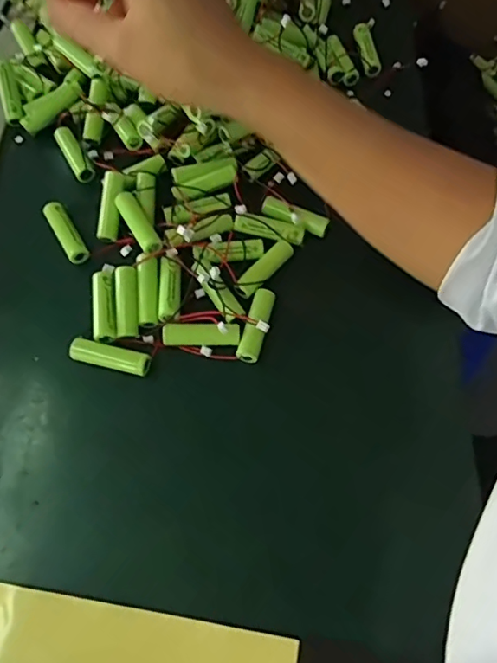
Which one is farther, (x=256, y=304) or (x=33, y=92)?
(x=33, y=92)

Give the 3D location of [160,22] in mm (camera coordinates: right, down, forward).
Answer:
(-43, -152, 262)

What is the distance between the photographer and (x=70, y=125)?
1.378 ft

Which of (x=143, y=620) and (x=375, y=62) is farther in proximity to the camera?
(x=375, y=62)

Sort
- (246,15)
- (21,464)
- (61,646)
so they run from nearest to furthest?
(61,646) < (21,464) < (246,15)

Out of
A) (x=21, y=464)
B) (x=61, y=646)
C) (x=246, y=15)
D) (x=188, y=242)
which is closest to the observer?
(x=61, y=646)

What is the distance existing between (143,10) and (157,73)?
28mm

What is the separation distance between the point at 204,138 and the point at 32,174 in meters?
0.147

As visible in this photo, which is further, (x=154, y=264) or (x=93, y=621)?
(x=154, y=264)

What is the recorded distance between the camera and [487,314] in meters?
0.327

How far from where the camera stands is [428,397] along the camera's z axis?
39.0 centimetres

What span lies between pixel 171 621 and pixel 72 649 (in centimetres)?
5.2

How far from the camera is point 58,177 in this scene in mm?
419

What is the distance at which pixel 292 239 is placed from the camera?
0.378m

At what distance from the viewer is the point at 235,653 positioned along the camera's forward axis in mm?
275

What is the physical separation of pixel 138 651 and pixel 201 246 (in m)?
0.242

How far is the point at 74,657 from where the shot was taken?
10.80 inches

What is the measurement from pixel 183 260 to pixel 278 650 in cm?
24.0

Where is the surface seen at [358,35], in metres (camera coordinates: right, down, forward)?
(0.096, -0.260, 0.466)

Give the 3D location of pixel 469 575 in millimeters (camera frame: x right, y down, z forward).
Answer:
(92, 102, 222)

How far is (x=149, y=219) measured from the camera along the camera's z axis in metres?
0.377

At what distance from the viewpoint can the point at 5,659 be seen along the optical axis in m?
0.275

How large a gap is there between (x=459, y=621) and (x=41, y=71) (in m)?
0.489
